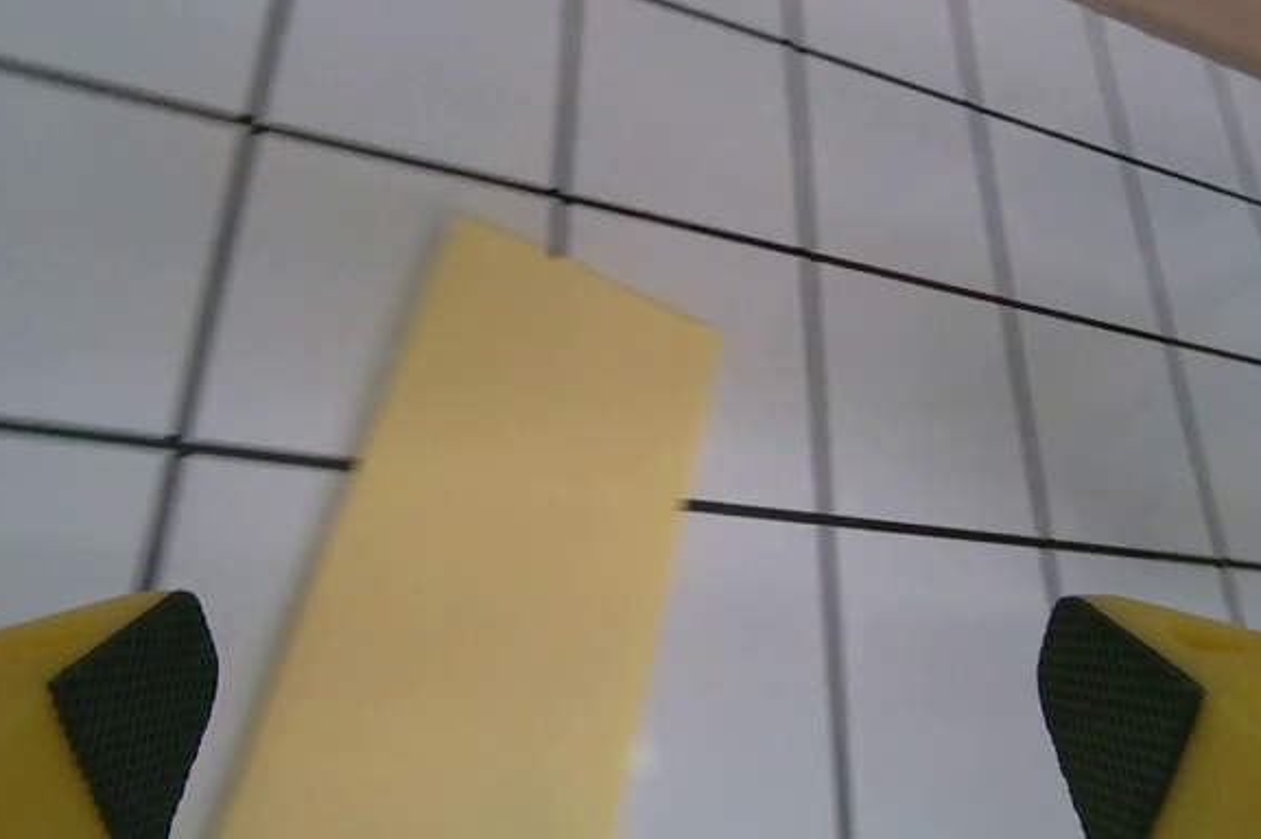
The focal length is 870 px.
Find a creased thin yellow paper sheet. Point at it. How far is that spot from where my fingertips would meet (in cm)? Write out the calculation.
Where the fingertips would meet: at (627, 634), depth: about 9.4 cm
Creased thin yellow paper sheet: at (455, 698), depth: about 22.7 cm
Forward = object depth - fingertip depth = 22.7 - 9.4 = 13.3 cm
Right of the fingertips: about -4.3 cm
Down from the fingertips: about 6.6 cm
Distance = sqrt(forward^2 + right^2 + down^2) = sqrt(13.3^2 + (-4.3)^2 + 6.6^2) = 15.5 cm
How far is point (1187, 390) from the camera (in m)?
0.392
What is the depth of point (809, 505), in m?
0.290
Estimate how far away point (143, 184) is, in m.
0.242
